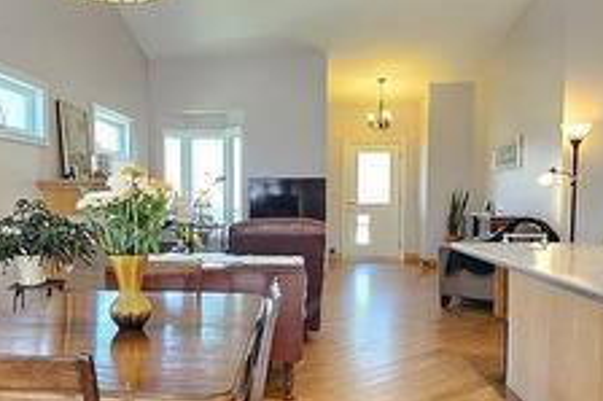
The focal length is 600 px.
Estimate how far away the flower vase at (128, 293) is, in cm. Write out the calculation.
Edge pixels: (130, 255), (133, 331)
True size: about 22.5 cm
Apparent size = sqrt((133 - 130)^2 + (331 - 255)^2) = 76 px
Distance from the camera = focal length * true size / apparent size = 600 * 22.5 / 76 = 177.6 cm
